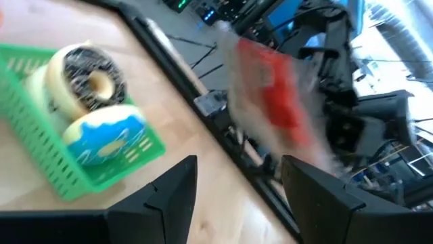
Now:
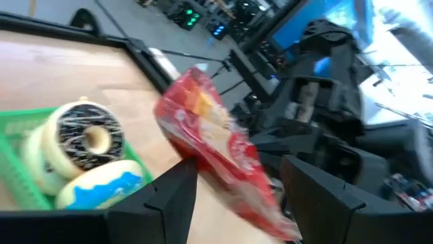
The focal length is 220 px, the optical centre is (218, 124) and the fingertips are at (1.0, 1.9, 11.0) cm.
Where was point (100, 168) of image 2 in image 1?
[106, 109]
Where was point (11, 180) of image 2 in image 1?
[13, 116]
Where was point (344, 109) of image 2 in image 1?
[341, 81]
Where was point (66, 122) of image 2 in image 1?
[71, 62]
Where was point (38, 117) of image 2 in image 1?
[40, 57]
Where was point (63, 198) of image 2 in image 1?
[70, 135]
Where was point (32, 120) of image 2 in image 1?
[35, 59]
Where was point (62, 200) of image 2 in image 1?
[69, 136]
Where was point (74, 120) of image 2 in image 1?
[78, 62]
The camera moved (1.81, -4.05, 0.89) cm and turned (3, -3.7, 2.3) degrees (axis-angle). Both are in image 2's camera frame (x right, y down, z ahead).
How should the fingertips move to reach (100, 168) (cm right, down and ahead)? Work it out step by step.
In image 1: (106, 109)
Lens distortion: small
Without the rotation = (106, 109) rotated by (-3, 3.7, -2.3) degrees = (123, 125)
Disparity in y = 125 - 168 = -43 px
Pixels from centre = 125 - 124 = 1 px
Depth = (focal length * move down - pixels from centre * move ahead) / disparity = (220 * (-4.05) - 1 * 0.89) / (-43) = (-891 - 0.89) / (-43) = -891.89 / (-43) = 20.7 cm
Right of the camera = (x - centre x) * depth / focal length = (100 - 218) * 20.7 / 220 = -11.1 cm
Down from the camera = (y - centre y) * depth / focal length = (168 - 124) * 20.7 / 220 = 4.1 cm
From the fingertips = (right, down, depth) - fingertips = (-11.1, 4.1, 20.7) - (1.0, 1.9, 11.0) = (-12.1, 2.2, 9.7) cm
Between the fingers? no
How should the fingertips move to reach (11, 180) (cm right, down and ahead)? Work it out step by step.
In image 1: (13, 116)
Lens distortion: small
Without the rotation = (13, 116) rotated by (-3, 3.7, -2.3) degrees = (38, 135)
Disparity in y = 135 - 180 = -45 px
Pixels from centre = 135 - 124 = 11 px
Depth = (focal length * move down - pixels from centre * move ahead) / disparity = (220 * (-4.05) - 11 * 0.89) / (-45) = (-891 - 9.79) / (-45) = -900.79 / (-45) = 20.0 cm
Right of the camera ≈ -19.0 cm
Down from the camera ≈ 5.2 cm
From the fingertips = (right, down, depth) - fingertips = (-19.0, 5.2, 20.0) - (1.0, 1.9, 11.0) = (-20.0, 3.3, 9.0) cm
Between the fingers? no
